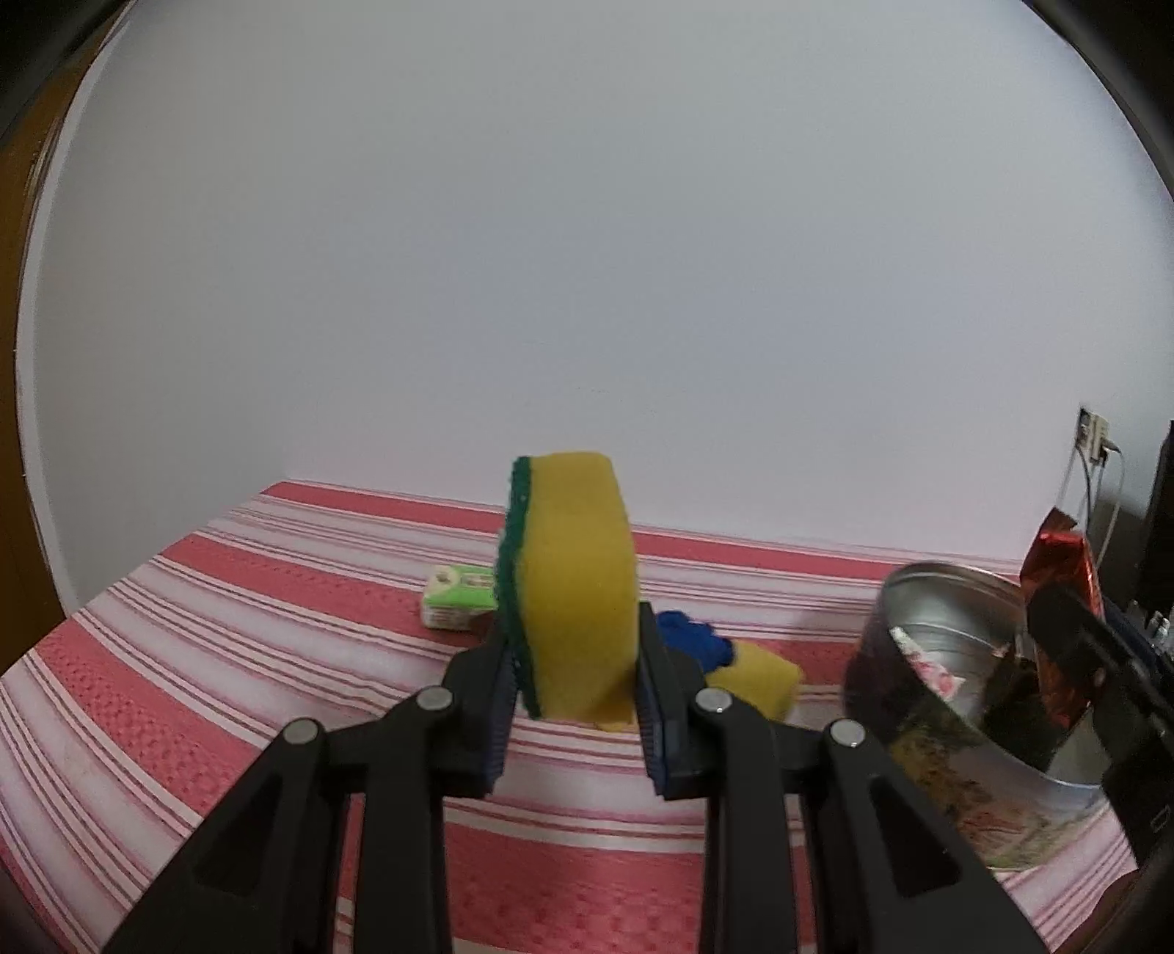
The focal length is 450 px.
Question: Would turning the camera left swing it toward or away from the striped cloth at x=219, y=660? Answer in JSON.
Answer: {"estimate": "toward"}

Question: After turning this image 90 degrees to the right, is the striped cloth at x=219, y=660 in the bottom or top half? Answer in JSON.
Answer: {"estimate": "top"}

